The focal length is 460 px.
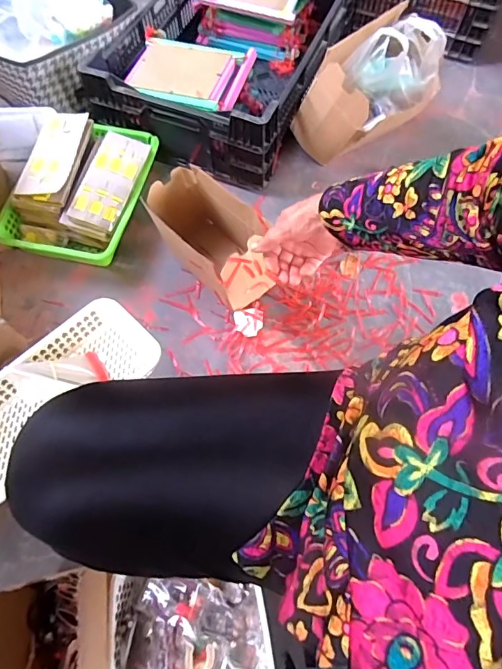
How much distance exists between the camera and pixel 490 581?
0.172 metres

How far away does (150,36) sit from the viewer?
984mm

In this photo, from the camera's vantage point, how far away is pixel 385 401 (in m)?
0.242

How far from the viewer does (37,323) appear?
878 mm

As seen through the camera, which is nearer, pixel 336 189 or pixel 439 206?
pixel 439 206

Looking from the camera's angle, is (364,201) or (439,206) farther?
(364,201)

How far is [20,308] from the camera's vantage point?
0.892 m

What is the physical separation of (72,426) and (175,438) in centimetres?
7.8

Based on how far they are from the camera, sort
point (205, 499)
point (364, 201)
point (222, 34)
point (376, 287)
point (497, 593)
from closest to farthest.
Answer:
point (497, 593), point (205, 499), point (364, 201), point (376, 287), point (222, 34)

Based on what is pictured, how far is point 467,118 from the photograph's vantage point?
3.664ft

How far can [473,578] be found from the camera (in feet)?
0.578

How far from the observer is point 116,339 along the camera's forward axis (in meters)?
0.650

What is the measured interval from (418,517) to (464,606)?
34 mm

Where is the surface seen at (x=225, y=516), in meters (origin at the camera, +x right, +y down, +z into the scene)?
(-0.020, 0.145, 0.372)

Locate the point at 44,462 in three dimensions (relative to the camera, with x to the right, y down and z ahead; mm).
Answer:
(-150, 93, 340)

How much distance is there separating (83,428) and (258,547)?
0.159m

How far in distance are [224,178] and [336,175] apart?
0.859 ft

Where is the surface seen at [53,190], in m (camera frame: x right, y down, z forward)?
(-0.360, -0.264, 0.836)

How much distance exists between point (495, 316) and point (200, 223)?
0.784m

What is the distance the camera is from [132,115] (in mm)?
963

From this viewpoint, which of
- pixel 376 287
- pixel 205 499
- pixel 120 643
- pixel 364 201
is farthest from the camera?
pixel 376 287

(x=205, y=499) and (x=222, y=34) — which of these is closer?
(x=205, y=499)

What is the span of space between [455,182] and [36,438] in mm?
393
